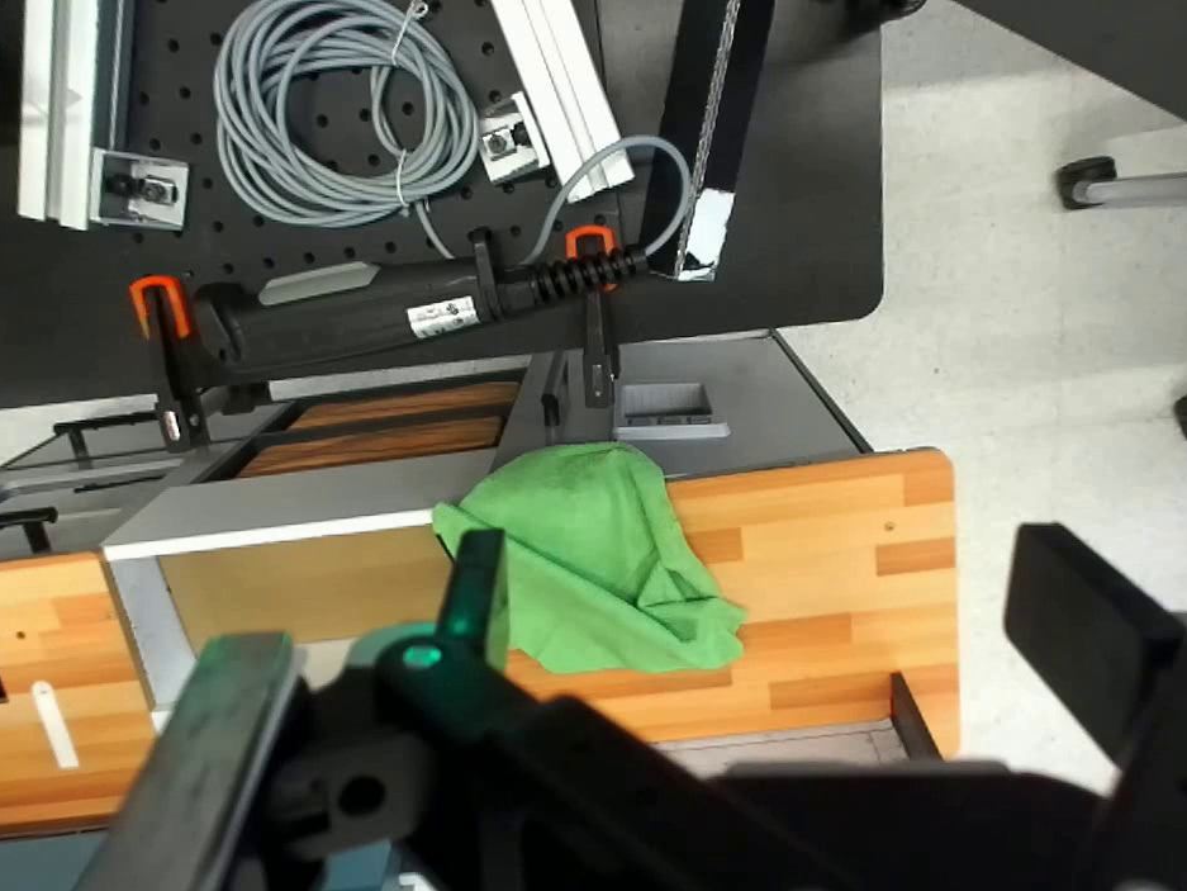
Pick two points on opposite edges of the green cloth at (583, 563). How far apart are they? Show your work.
Physical span ≈ 20.5 cm
Opposite edges: (522, 457), (646, 671)
Apparent span = sqrt((646 - 522)^2 + (671 - 457)^2) = 247 px
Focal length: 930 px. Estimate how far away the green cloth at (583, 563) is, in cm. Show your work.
Distance = focal length * physical span / apparent span = 930 * 20.5 / 247 = 77.2 cm
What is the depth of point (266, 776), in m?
0.10
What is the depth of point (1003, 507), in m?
1.35
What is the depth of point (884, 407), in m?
1.31
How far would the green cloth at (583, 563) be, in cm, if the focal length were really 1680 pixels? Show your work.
Distance = focal length * physical span / apparent span = 1680 * 20.5 / 247 = 139.4 cm
